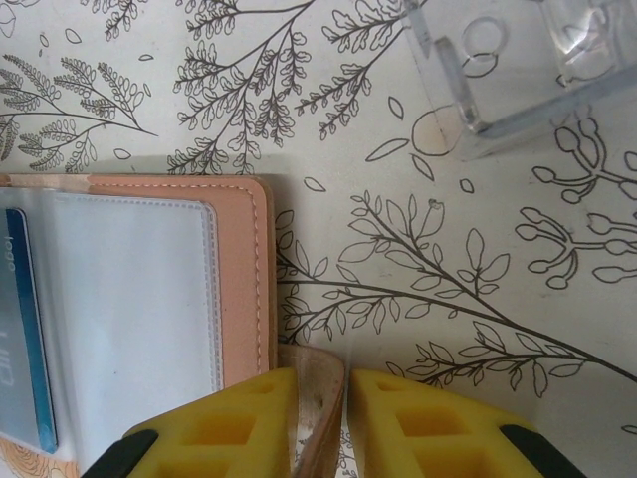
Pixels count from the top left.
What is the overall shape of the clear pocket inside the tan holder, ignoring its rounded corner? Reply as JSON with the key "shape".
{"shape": "rectangle"}

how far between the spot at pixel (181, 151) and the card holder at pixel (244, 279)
1.5 inches

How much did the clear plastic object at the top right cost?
The photo doesn't show its price, so I can't tell.

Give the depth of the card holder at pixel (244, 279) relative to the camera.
About 3.5 inches.

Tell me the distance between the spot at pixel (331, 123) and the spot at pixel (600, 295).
Somewhere around 2.4 inches.

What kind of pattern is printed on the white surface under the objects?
Dark line drawings of leafy branches

